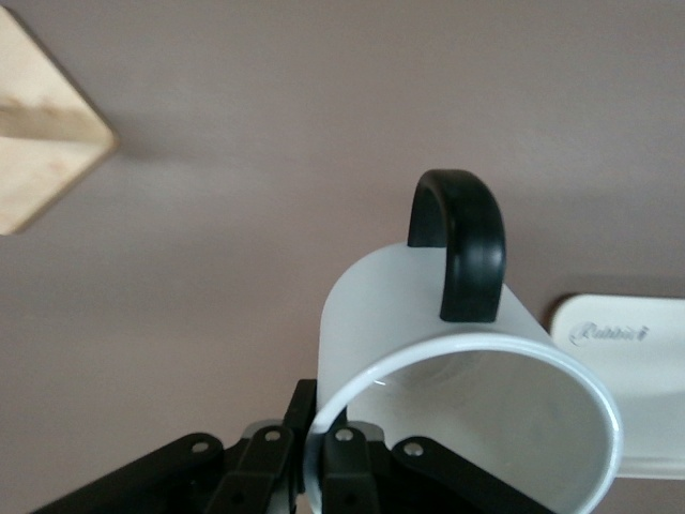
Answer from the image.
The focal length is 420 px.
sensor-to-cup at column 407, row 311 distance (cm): 12.6
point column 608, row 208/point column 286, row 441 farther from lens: point column 608, row 208
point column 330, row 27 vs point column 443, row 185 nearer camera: point column 443, row 185
